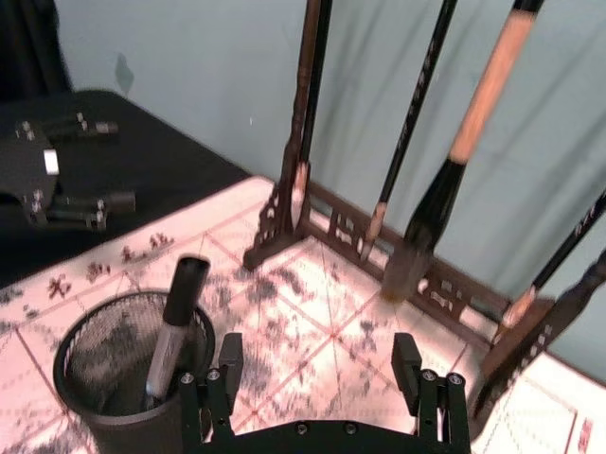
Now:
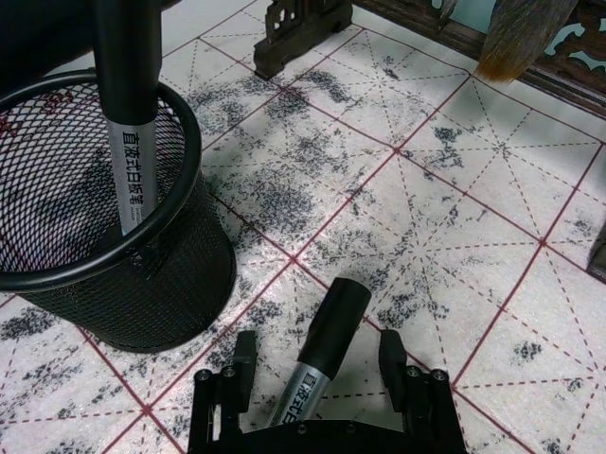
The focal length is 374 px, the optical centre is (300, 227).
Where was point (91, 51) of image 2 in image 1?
[127, 234]
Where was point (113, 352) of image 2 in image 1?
out of view
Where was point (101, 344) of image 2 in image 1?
out of view
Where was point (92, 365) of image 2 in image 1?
out of view
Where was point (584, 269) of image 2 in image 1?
hidden
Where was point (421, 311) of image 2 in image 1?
out of view
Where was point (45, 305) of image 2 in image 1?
[107, 435]
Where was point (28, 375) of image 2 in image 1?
out of view
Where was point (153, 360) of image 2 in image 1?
out of view
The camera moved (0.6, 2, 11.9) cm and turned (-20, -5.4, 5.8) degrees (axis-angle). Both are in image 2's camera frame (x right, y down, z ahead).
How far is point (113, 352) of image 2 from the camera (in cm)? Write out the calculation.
Match in image 1: out of view, so can't triangulate
Estimated depth: about 17.7 cm
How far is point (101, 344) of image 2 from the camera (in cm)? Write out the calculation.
Match in image 1: out of view, so can't triangulate
Estimated depth: about 17.9 cm
